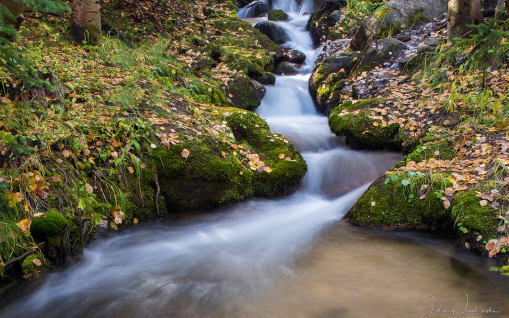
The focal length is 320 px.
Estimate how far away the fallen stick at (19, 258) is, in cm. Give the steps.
Opposite edges: (2, 265), (37, 247)
Actual span ≈ 34.6 cm
Span in the image = √((37 - 2)² + (265 - 247)²) = 39 px
Distance = focal length · actual span / span in the image = 320 · 34.6 / 39 = 283.9 cm
